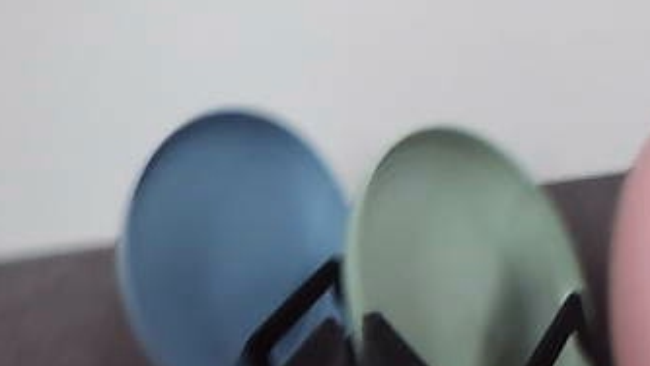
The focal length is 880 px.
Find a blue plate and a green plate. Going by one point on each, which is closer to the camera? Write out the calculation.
Blue plate: pixel (236, 211), depth ≈ 59.7 cm
Green plate: pixel (460, 250), depth ≈ 51.8 cm
Compare the depths: 51.8 < 59.7
Answer: green plate
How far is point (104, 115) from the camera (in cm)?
83.5
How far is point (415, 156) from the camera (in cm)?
48.8
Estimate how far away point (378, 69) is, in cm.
77.8
